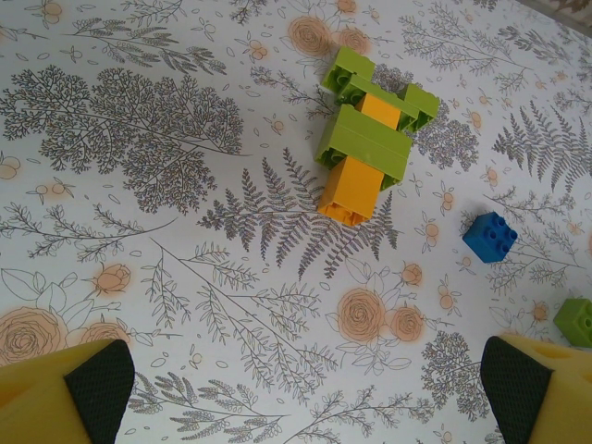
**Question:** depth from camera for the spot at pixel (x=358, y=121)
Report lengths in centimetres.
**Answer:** Estimated at 27.0 cm.

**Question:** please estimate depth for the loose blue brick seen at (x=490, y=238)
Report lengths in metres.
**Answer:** That's 0.305 m.

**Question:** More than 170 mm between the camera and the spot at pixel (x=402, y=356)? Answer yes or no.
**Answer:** yes

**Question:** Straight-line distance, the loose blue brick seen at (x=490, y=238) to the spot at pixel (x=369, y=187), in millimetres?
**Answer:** ~126 mm

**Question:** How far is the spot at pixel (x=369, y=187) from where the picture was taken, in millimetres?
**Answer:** 263 mm, roughly.

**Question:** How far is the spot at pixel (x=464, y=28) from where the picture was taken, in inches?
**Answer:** Estimated at 14.8 in.

